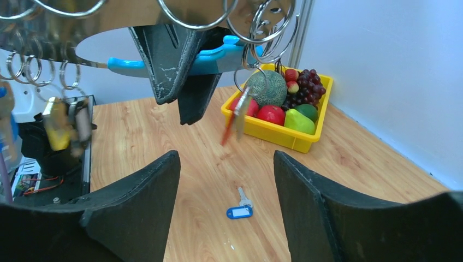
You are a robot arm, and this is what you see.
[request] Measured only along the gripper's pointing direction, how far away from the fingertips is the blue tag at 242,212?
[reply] 7.5 centimeters
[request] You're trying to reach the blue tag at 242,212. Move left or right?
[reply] Right
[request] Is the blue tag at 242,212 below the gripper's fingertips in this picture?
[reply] Yes
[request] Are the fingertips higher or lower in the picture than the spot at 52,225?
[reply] Higher
